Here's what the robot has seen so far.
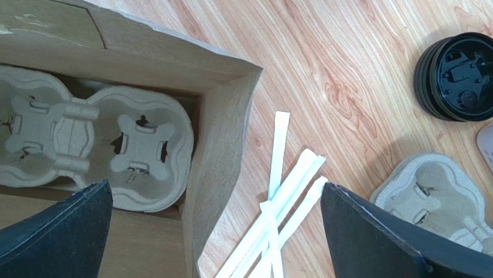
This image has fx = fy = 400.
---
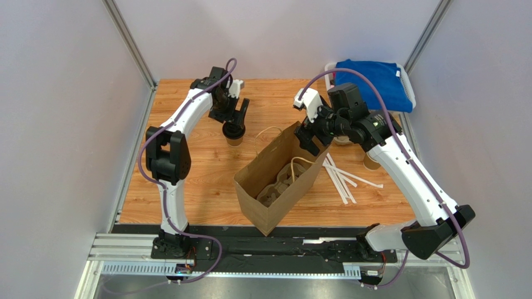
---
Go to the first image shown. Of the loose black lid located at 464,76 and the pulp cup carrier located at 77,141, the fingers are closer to the pulp cup carrier.
